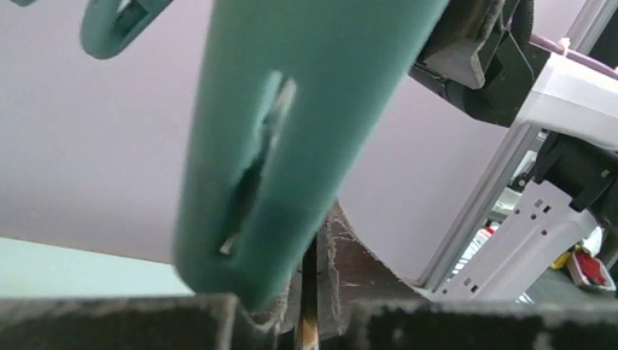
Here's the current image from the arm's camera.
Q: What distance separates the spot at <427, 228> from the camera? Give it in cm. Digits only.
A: 89.7
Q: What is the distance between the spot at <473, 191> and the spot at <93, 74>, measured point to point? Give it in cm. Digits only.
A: 62.0
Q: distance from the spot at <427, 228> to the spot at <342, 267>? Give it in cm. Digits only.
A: 83.3
